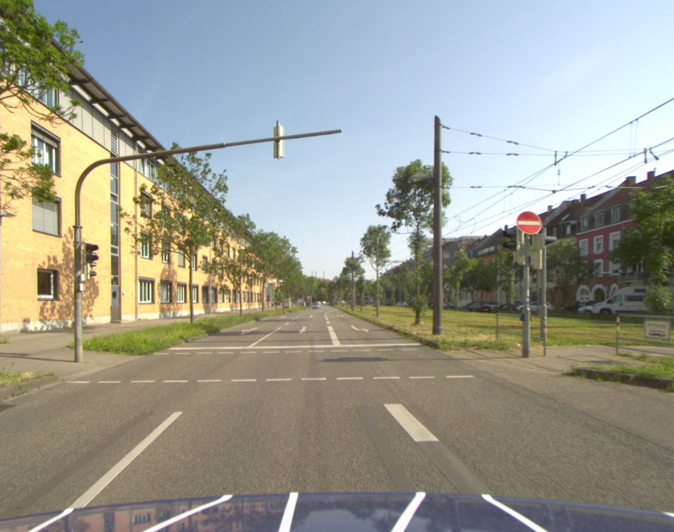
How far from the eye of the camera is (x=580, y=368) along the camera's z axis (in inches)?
343

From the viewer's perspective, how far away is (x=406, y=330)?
16.5 meters

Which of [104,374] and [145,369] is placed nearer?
[104,374]

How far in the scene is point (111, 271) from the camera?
2266 cm

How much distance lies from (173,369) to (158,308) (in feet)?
74.7

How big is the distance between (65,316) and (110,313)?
421 cm

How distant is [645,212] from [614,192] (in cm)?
4723

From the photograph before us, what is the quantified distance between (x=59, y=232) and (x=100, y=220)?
370 centimetres

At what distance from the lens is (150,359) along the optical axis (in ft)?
34.7

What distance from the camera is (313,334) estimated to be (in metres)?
17.6

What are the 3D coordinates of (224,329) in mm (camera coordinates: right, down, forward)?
(-6666, 3671, 20822)

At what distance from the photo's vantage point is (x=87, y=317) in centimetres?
1976

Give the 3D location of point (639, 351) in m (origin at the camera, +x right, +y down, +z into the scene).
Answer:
(8.15, 2.42, 11.15)

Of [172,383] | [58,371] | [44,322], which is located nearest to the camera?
[172,383]

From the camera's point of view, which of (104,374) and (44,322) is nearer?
(104,374)

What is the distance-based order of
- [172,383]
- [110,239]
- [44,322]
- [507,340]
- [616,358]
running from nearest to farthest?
[172,383]
[616,358]
[507,340]
[44,322]
[110,239]

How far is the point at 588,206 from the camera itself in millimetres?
63109

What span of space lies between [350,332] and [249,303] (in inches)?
2074

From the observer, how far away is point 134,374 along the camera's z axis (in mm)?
8437

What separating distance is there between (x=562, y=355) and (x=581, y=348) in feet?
5.33

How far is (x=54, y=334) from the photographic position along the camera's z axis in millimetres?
15542

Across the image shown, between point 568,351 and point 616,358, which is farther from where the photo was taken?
point 568,351

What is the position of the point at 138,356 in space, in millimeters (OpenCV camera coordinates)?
(-6281, 2828, 10849)
